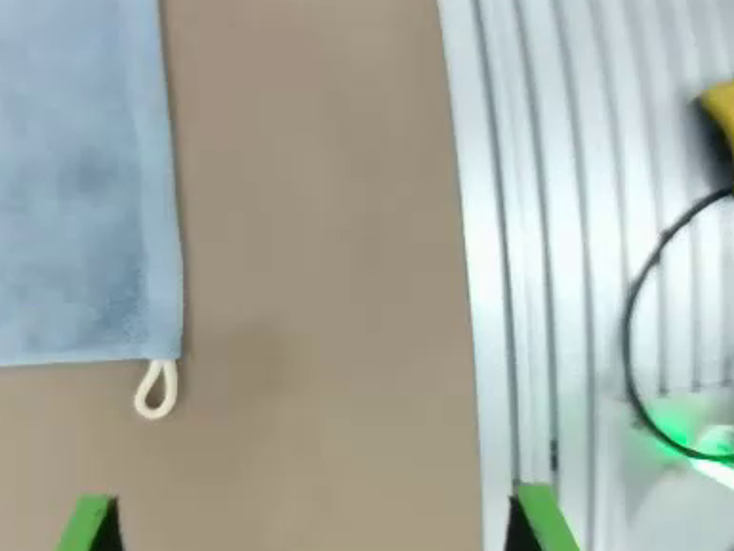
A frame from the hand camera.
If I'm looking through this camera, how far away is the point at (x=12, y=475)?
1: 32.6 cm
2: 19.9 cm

1: 32.6 cm

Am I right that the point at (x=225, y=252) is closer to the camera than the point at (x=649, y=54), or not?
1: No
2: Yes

2: Yes

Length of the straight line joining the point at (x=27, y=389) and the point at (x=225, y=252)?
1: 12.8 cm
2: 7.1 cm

1: 12.8 cm

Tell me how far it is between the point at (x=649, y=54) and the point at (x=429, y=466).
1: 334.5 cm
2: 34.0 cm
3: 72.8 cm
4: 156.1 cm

2: 34.0 cm

